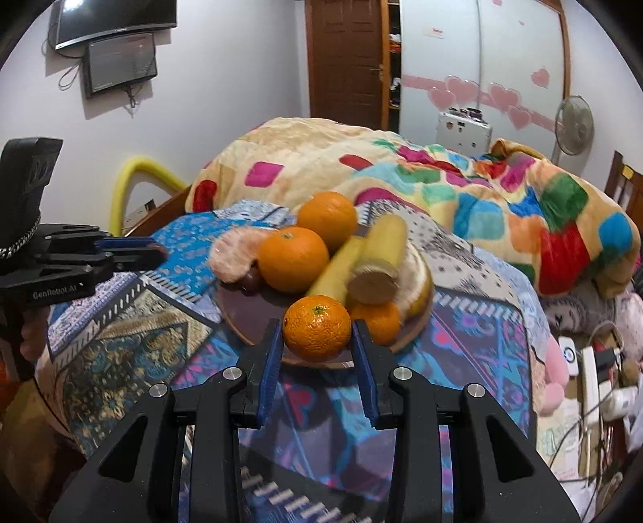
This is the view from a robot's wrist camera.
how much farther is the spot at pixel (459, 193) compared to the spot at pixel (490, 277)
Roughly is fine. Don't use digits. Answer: Nine inches
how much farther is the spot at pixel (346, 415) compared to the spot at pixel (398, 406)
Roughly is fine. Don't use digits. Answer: Three inches
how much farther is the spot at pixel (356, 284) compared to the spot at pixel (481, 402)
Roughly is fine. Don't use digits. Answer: Four inches
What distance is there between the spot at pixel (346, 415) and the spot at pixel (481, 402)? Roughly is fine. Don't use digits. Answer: Four inches
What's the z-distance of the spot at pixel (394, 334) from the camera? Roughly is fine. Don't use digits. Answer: Six inches
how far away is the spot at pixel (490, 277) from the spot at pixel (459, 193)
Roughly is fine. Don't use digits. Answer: Twelve inches
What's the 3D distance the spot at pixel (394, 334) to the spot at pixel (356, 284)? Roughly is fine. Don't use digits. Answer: Two inches
